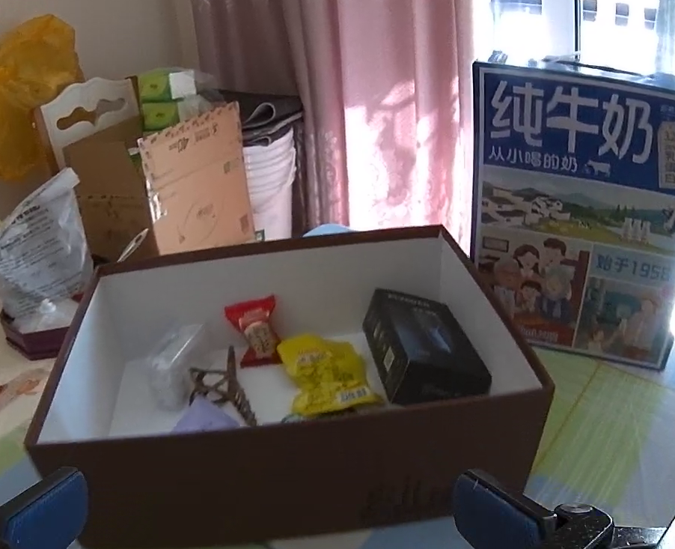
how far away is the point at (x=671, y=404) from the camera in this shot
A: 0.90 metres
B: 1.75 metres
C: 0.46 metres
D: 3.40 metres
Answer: C
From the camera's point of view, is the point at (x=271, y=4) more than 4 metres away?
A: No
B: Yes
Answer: A
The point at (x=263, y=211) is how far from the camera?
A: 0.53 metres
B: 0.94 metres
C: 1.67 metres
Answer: C
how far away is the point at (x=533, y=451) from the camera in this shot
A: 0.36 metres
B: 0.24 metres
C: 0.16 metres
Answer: A
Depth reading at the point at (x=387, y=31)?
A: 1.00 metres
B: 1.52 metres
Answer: B
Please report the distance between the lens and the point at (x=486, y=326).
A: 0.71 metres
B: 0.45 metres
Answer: B
